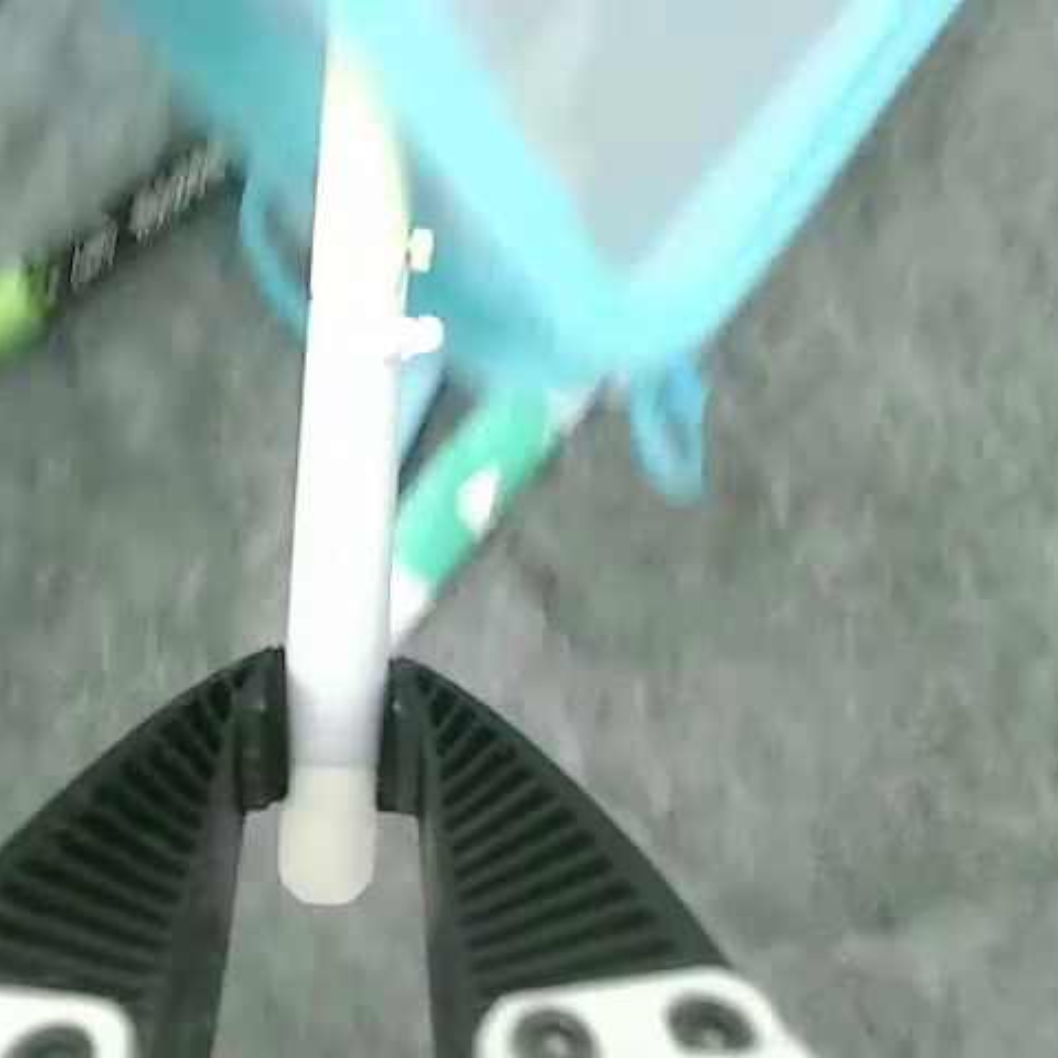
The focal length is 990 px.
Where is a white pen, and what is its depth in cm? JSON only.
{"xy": [340, 486], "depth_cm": 12.4}
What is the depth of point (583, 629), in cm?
24.5
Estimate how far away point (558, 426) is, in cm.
23.5
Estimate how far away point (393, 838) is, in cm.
25.5
